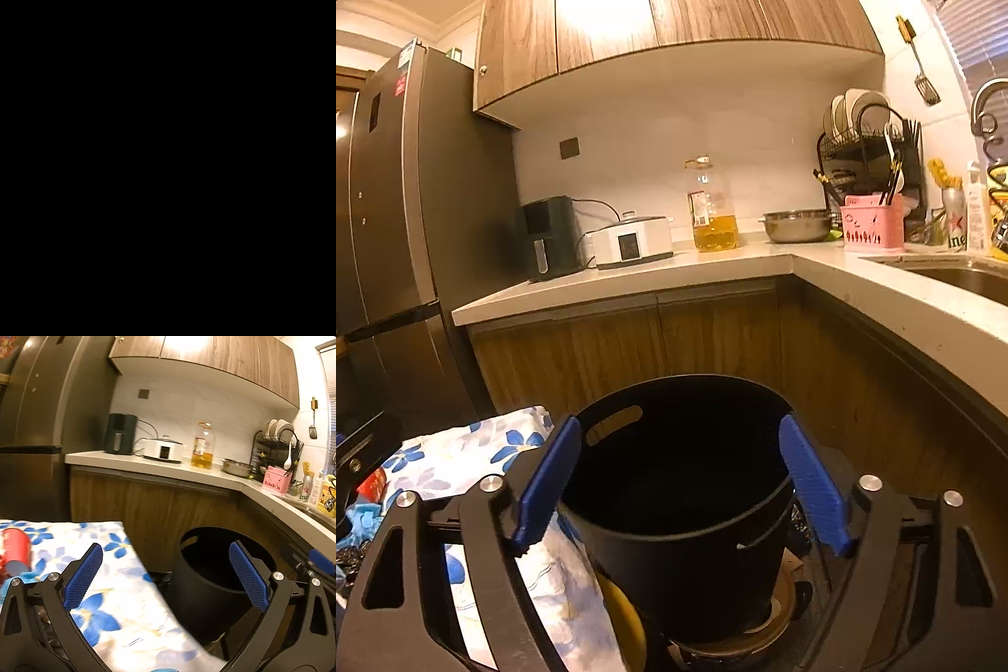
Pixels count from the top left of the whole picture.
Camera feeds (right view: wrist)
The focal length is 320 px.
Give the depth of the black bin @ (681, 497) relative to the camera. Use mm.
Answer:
~381 millimeters
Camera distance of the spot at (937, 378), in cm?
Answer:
~23.6 centimeters
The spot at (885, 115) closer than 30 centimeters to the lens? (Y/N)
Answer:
N
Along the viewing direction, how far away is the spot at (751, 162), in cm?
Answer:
~112.9 centimeters
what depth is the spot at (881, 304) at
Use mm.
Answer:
~304 millimeters
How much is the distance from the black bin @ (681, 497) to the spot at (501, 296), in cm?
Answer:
~77.2 centimeters
